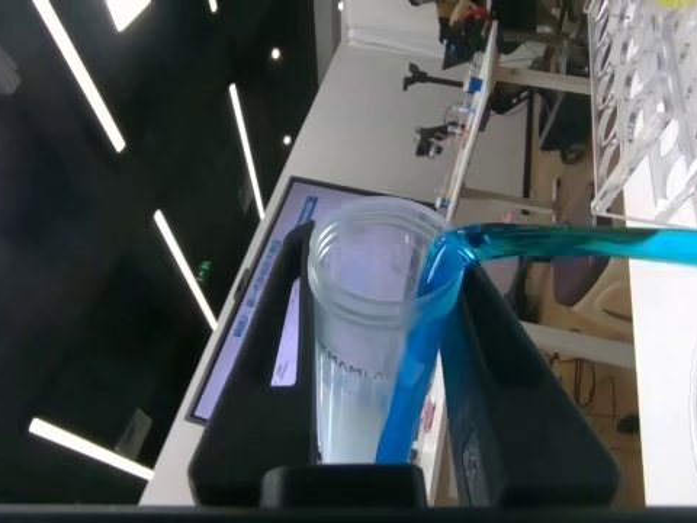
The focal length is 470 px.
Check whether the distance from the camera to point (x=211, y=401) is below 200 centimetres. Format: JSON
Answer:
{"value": false}
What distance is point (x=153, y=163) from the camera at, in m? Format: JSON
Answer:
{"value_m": 4.602}
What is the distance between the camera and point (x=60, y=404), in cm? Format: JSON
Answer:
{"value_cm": 416.0}
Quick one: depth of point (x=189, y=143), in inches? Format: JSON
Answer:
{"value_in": 196.2}
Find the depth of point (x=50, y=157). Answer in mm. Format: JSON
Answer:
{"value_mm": 3680}
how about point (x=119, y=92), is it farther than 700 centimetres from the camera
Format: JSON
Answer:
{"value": false}
